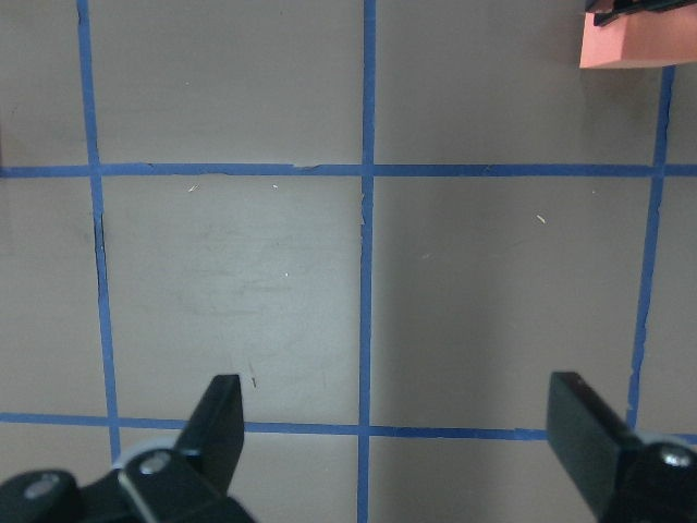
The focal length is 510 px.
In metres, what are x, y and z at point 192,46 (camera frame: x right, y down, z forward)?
(-0.139, -0.179, 0.426)

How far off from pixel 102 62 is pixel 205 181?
131 mm

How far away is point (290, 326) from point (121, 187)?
193 mm

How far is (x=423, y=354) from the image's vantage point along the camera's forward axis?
18.16 inches

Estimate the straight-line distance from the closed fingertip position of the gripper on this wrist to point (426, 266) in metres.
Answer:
0.294

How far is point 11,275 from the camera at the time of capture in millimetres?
471

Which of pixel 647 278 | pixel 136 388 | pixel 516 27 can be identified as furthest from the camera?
pixel 136 388

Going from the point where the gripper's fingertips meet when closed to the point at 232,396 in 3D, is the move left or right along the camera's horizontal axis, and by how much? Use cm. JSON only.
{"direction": "left", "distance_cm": 4.4}

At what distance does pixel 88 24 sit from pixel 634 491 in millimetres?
498

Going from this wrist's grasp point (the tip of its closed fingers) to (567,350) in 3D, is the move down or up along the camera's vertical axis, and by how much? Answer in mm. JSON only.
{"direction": "down", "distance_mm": 42}

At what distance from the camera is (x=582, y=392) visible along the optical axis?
127mm

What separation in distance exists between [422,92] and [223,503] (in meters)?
0.392

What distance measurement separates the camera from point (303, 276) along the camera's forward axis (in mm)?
455

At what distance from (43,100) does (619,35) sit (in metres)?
0.464

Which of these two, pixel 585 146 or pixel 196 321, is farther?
pixel 196 321

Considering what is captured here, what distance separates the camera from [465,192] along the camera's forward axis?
1.424 feet

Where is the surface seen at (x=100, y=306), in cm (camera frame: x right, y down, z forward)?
(-23.8, 4.4, 47.1)

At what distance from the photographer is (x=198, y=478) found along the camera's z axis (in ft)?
0.312

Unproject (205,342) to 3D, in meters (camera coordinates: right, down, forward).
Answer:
(-0.141, 0.077, 0.471)

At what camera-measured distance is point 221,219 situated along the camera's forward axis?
17.74 inches

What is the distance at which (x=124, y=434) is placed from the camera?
0.493 metres

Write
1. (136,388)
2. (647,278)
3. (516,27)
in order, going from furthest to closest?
(136,388) > (647,278) > (516,27)

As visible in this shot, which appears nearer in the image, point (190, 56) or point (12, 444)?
point (190, 56)

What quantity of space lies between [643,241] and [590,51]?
0.163 m

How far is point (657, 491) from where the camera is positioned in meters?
0.088

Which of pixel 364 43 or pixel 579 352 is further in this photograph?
pixel 579 352

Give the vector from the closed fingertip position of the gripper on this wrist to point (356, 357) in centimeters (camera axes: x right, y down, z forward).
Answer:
(-1.2, 5.1, 30.6)
